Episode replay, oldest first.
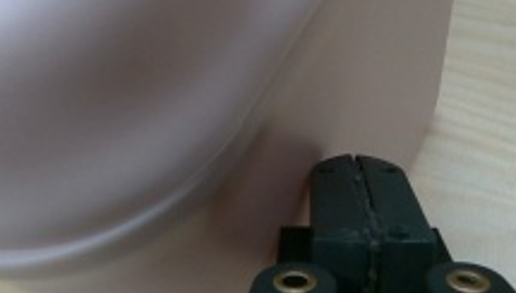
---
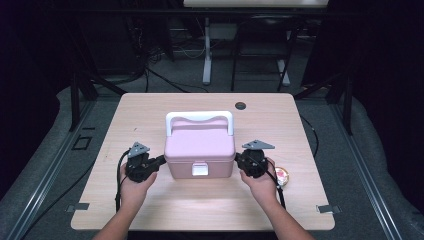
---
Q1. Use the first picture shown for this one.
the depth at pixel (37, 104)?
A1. The camera sees pixel (37, 104) at a depth of 2.7 inches.

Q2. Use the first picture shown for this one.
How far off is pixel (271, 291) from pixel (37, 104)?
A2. The distance separating pixel (37, 104) and pixel (271, 291) is roughly 1.5 inches.

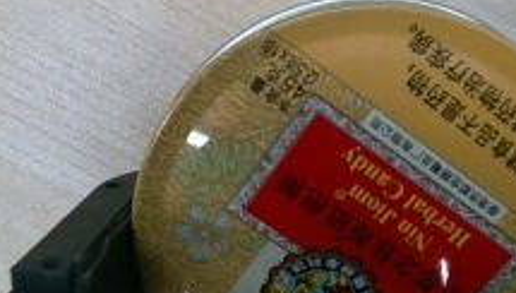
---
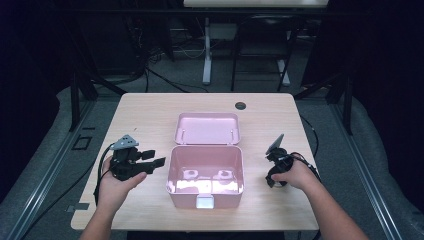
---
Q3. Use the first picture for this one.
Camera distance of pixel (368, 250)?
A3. The camera's distance to pixel (368, 250) comes out to 3.1 inches.

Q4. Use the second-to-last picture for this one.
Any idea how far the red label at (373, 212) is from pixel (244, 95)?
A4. A straight line from the red label at (373, 212) to pixel (244, 95) would be 0.8 inches long.

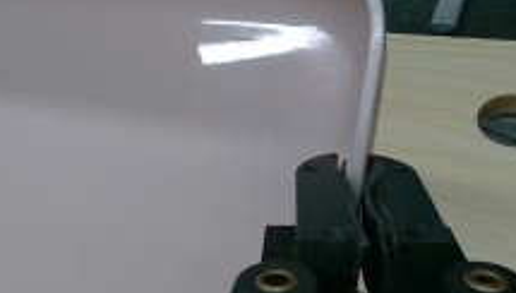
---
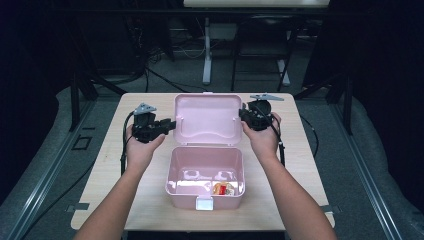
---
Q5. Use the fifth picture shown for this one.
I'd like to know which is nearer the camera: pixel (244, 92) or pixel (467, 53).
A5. Depth-wise, of pixel (244, 92) and pixel (467, 53), the nearer is pixel (244, 92).

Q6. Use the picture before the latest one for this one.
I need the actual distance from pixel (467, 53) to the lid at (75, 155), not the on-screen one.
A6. Pixel (467, 53) and the lid at (75, 155) sit about 12.5 inches from each other.

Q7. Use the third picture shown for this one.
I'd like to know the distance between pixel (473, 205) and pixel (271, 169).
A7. Straight-line distance, pixel (473, 205) to pixel (271, 169): 1.0 inches.

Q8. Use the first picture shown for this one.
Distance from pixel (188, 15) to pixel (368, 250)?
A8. Taking depth into account, pixel (368, 250) and pixel (188, 15) are 1.7 inches apart.

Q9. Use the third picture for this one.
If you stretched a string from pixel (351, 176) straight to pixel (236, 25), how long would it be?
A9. Between pixel (351, 176) and pixel (236, 25), the distance is 1.6 inches.

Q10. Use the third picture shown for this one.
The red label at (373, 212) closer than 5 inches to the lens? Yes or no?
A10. yes

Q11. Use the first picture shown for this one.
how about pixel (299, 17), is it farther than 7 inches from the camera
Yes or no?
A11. no

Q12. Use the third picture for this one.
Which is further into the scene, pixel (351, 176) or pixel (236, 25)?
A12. Measured from the camera, the farther of pixel (351, 176) and pixel (236, 25) is pixel (236, 25).

